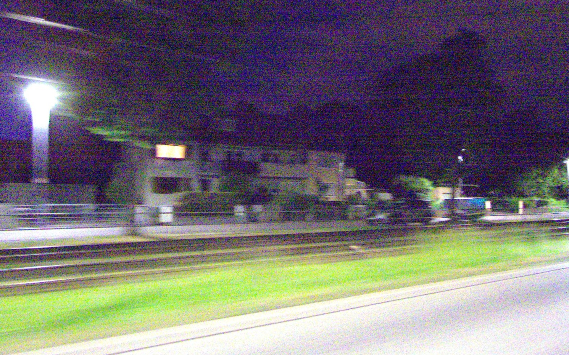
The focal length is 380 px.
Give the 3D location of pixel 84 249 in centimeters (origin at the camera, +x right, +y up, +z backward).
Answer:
(-583, -201, -1049)

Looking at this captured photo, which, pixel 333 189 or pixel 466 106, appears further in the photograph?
pixel 333 189

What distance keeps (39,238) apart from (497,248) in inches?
559

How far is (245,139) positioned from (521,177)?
40.6 meters

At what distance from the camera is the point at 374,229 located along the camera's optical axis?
15.3 m

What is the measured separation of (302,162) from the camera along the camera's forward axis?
118 ft

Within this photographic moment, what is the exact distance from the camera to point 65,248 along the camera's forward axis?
1020 cm

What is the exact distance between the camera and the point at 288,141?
34.9 meters

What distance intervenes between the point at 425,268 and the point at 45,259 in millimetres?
8580

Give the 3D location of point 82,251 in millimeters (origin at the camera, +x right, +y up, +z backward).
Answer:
(-5150, -1798, -9127)

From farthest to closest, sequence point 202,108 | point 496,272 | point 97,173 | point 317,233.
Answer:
point 97,173, point 202,108, point 317,233, point 496,272

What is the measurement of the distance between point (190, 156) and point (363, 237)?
20.3 metres

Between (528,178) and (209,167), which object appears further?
(528,178)

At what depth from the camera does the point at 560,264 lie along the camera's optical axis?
8.12 metres

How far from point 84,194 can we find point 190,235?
83.0 ft

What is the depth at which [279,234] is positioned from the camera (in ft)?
47.1

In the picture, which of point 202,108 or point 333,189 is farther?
point 333,189

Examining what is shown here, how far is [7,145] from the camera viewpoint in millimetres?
56888

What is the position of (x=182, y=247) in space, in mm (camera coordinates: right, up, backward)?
(-2960, -1937, -10591)

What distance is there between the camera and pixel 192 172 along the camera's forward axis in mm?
30675

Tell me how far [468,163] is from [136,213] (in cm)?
2096

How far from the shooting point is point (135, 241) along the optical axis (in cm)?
1130

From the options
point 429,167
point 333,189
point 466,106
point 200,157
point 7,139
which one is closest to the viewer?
point 466,106
